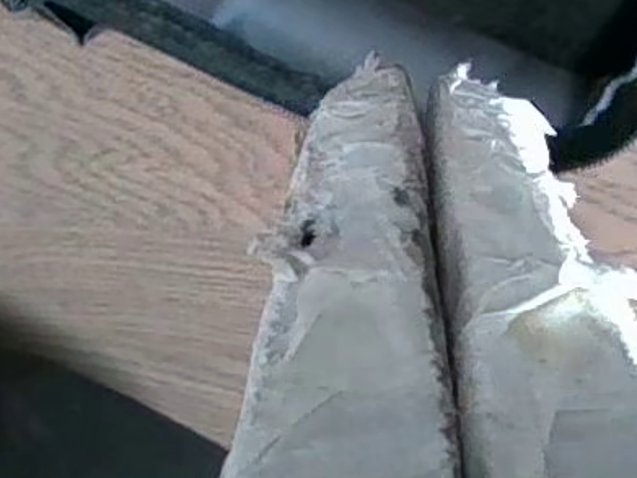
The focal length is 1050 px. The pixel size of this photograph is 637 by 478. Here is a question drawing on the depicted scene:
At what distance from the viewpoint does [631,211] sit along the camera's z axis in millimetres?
494

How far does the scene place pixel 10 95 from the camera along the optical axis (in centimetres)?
55.2

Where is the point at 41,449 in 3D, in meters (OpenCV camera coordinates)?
(-0.145, 0.109, 0.554)

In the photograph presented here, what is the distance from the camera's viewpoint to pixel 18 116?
0.560 m

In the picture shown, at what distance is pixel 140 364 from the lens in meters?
0.660

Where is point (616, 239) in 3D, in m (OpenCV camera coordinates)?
(0.143, 0.000, 0.505)

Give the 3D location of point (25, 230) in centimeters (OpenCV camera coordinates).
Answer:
(-17.2, -0.5, 61.3)

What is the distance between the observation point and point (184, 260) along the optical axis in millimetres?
594

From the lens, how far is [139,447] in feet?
1.930

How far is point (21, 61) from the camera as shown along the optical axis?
535 mm

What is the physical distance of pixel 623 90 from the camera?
0.273 meters

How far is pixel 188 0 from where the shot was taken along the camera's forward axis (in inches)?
12.07
